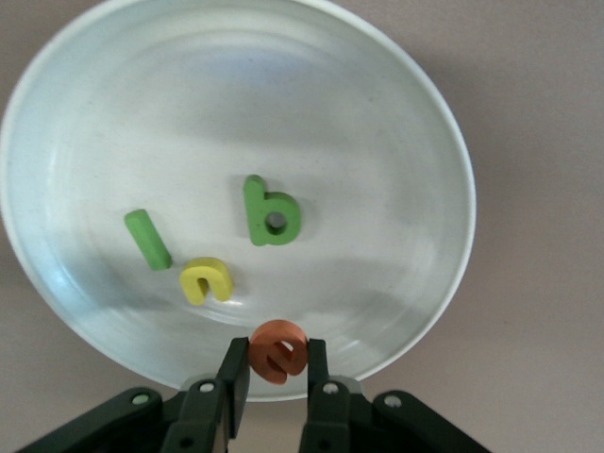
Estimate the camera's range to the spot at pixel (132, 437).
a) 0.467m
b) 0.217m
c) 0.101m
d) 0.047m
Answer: c
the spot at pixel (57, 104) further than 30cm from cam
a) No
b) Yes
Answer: a
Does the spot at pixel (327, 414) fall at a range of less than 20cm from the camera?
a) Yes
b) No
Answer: a
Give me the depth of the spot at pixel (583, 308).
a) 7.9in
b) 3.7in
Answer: a
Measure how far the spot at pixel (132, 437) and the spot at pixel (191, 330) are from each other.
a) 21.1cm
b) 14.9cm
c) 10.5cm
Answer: c
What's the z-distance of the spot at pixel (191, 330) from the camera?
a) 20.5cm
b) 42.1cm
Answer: a
